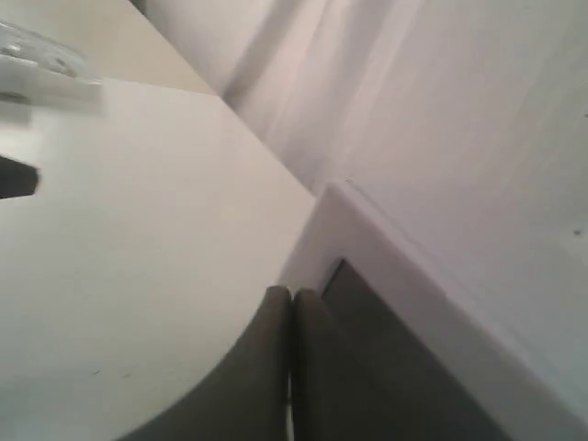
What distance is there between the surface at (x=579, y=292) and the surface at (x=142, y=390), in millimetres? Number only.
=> 474
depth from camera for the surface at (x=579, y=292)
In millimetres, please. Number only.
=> 492
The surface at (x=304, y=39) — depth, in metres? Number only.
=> 1.00
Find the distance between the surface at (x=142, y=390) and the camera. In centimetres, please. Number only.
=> 47
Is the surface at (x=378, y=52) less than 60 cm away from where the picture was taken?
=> no
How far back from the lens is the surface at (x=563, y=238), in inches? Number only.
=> 27
